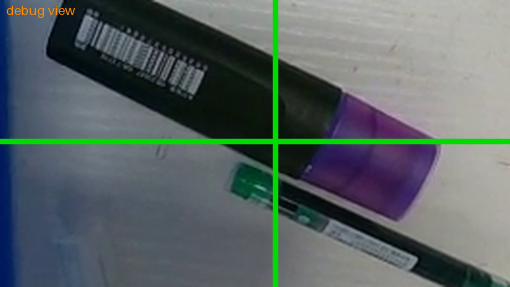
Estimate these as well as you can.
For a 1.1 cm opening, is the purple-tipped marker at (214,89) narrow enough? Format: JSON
{"result": false}
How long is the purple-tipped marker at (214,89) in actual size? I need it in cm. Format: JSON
{"result_cm": 10}
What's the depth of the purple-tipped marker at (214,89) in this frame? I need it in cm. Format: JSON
{"result_cm": 19}
